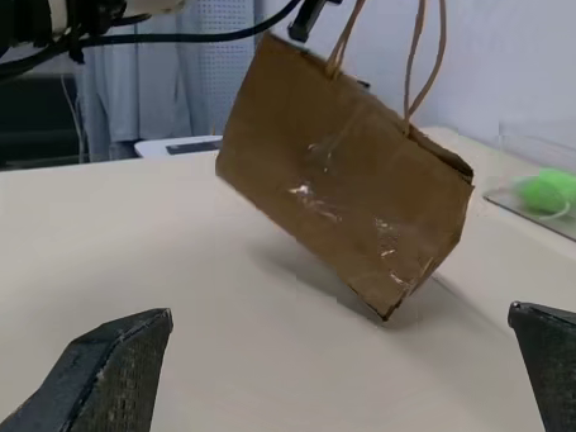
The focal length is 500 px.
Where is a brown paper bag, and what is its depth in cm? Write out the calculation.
Location: (337, 169)
Opposite edges: (257, 51), (461, 229)
Apparent size = √((461 − 257)² + (229 − 51)²) = 271 px
Actual size ≈ 20.3 cm
Distance = focal length × actual size ÷ apparent size = 500 × 20.3 ÷ 271 = 37.5 cm
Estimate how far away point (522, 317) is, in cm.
9.9
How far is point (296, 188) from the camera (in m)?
0.394
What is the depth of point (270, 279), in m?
0.444
